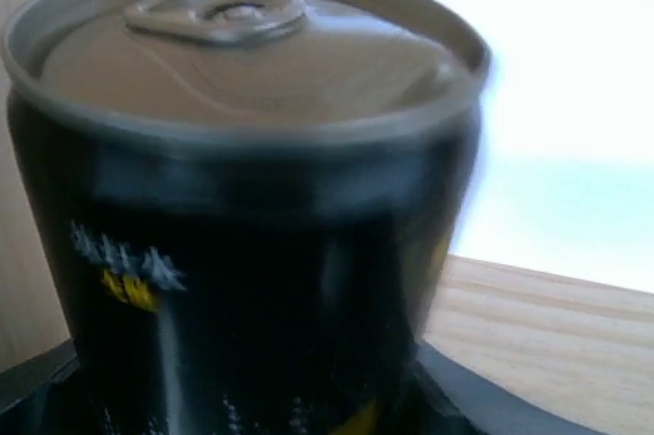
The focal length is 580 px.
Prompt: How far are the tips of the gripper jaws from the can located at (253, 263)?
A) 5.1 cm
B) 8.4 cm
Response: B

